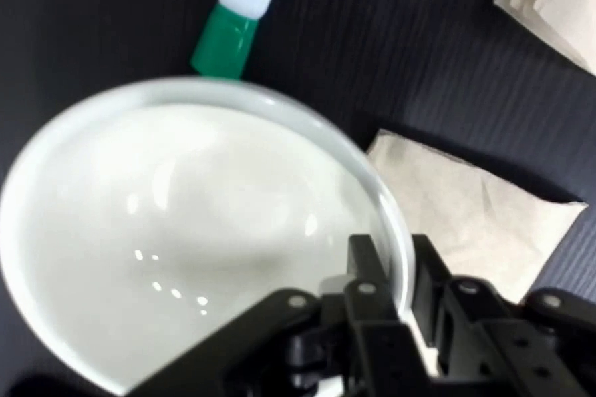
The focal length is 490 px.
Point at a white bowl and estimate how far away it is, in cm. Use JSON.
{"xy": [190, 193], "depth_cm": 18.7}
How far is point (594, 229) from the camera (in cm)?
22.1
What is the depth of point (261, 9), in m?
0.16
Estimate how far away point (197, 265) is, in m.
0.20
